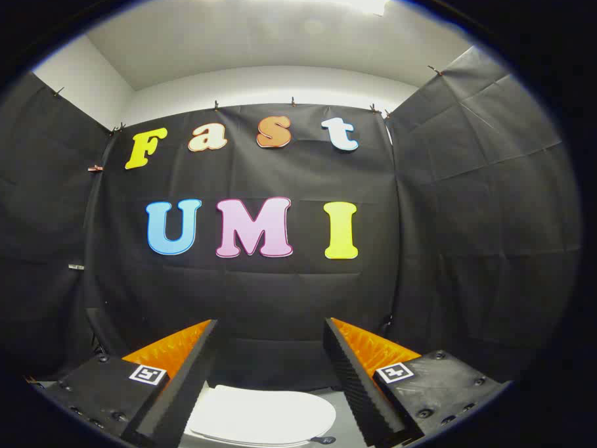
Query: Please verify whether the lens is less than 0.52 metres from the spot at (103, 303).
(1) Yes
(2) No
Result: 2
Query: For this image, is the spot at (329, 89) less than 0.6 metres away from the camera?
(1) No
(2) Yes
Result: 1
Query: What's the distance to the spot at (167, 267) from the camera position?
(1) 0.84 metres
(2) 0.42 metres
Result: 1
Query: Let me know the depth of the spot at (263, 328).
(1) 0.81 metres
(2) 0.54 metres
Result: 1
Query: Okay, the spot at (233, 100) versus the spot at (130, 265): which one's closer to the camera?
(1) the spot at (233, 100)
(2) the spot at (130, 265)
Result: 2
